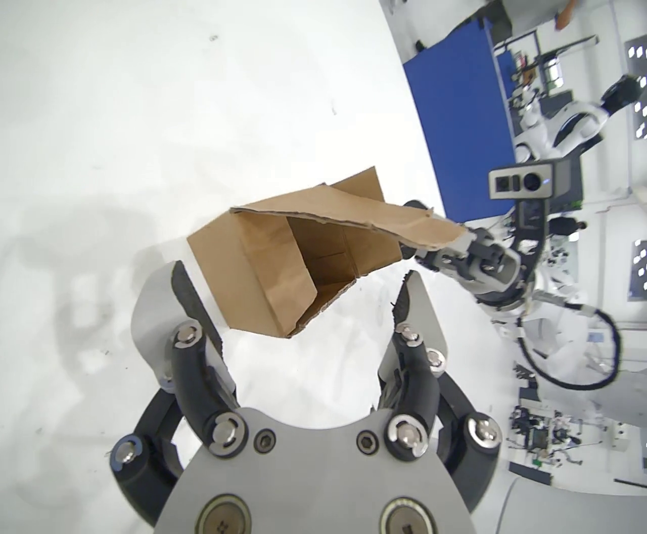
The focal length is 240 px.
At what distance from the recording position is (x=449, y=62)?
0.707 metres

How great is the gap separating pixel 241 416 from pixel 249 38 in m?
0.322

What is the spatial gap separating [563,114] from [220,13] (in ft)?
8.320

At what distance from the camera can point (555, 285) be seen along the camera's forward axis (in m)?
0.265

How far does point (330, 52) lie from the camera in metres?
0.315

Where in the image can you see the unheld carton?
(252,272)

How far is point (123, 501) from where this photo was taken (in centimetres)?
14.0

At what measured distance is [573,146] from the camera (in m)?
1.487

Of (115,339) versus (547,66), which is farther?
(547,66)

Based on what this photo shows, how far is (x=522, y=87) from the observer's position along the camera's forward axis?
163.4 cm

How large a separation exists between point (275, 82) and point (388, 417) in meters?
0.309

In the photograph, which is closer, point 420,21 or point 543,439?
point 420,21

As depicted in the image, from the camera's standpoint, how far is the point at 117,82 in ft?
0.500

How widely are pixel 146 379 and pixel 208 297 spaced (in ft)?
0.222

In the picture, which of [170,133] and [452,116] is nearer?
[170,133]

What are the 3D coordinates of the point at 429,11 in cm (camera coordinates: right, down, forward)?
(142.0, -322.8, 271.2)

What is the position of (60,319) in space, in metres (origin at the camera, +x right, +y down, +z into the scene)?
(-0.146, 0.027, 0.129)

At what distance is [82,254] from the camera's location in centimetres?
13.8
